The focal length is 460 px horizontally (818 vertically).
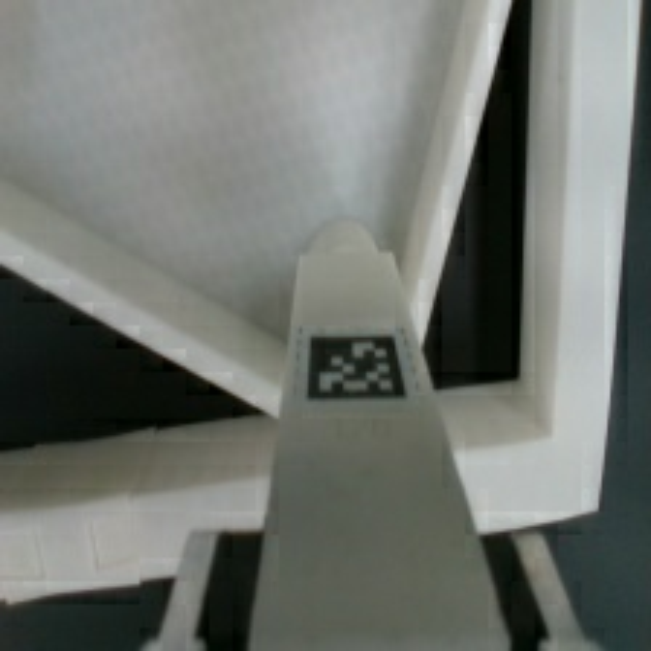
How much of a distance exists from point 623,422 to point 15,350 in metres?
0.253

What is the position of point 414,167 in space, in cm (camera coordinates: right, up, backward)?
(3.1, 3.2, -17.2)

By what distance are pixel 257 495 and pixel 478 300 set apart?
9.7 centimetres

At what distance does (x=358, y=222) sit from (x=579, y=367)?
0.083m

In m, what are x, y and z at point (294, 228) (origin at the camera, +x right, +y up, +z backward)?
(-0.013, 0.020, -0.175)

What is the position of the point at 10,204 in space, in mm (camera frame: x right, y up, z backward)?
(-110, 22, -158)

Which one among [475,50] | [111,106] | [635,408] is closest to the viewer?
[475,50]

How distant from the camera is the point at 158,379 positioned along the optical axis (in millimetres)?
188

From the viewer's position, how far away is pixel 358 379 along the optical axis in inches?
3.53

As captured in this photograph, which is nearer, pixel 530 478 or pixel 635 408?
pixel 530 478

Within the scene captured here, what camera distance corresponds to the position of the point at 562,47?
5.72 inches

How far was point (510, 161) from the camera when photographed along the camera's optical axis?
0.579ft

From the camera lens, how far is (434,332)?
0.188 meters

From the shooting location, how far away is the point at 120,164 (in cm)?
16.9

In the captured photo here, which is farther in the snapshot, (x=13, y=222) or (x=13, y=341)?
(x=13, y=341)

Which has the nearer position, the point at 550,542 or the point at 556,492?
the point at 556,492

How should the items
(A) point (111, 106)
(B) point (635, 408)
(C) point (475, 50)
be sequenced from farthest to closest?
(B) point (635, 408) > (A) point (111, 106) > (C) point (475, 50)

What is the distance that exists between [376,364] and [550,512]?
112 millimetres

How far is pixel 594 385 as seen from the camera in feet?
0.530

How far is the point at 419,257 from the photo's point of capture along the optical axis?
0.157m

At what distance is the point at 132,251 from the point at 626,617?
240mm

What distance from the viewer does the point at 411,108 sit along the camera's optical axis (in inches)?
6.62

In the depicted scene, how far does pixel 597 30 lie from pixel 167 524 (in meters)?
0.169
